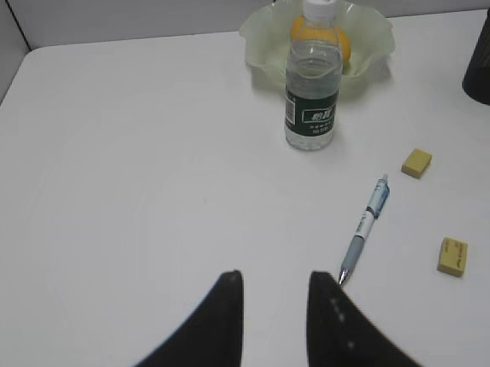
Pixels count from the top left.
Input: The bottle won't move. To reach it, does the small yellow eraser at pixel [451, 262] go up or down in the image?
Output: Up.
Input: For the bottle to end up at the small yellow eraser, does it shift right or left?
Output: Right.
